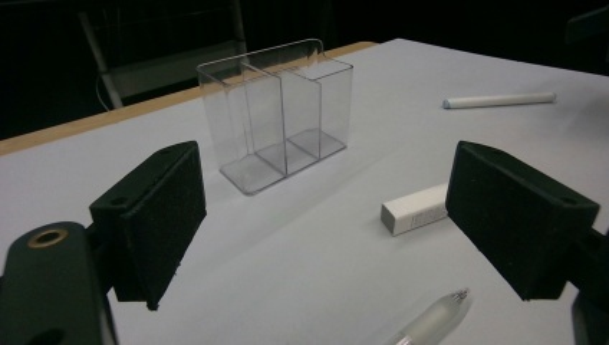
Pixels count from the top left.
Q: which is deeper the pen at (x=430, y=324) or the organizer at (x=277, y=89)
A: The organizer lies farther out.
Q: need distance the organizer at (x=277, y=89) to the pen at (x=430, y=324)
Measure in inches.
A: About 7.4 inches apart.
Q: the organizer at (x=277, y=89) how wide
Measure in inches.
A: 5.2 inches wide.
